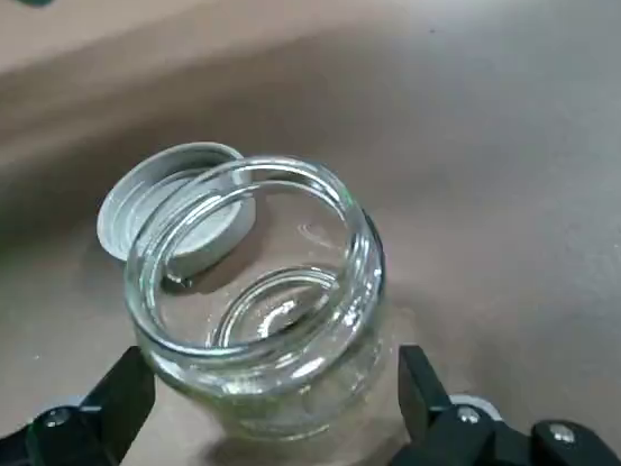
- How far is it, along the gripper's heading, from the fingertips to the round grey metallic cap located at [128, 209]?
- 9.6 centimeters.
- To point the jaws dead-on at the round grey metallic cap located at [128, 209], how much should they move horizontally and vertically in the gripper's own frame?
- 9.1 centimeters to the left, then 3.8 centimeters up.
